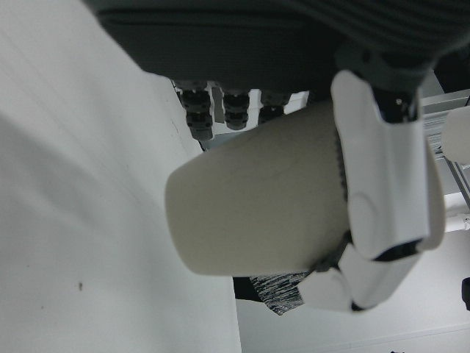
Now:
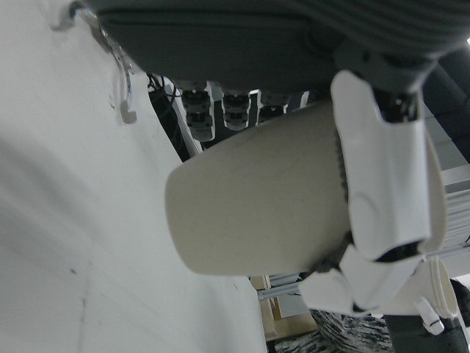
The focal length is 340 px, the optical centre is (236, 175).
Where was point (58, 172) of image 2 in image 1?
out of view
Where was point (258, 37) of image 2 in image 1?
on the gripper
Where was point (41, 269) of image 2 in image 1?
out of view
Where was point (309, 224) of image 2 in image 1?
moved
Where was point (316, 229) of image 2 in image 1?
moved
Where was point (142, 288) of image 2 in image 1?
[39, 57]
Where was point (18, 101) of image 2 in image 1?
out of view
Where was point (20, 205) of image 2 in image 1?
out of view
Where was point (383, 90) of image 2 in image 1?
on the gripper
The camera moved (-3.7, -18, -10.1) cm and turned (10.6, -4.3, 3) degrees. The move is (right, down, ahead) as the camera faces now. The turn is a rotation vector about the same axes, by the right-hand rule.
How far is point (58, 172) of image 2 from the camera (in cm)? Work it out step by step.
Same point in image 1: out of view, so can't triangulate
Depth by eye ≈ 32.1 cm
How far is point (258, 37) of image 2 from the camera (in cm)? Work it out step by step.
Same point in image 1: it moves with the camera, so can't triangulate
Depth by eye ≈ 7.8 cm
